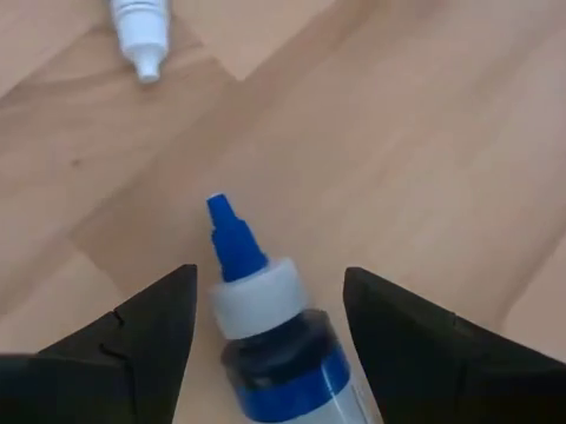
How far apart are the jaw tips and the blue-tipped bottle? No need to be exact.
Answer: 21 millimetres
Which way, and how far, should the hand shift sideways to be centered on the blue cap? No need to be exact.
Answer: 10 millimetres to the left
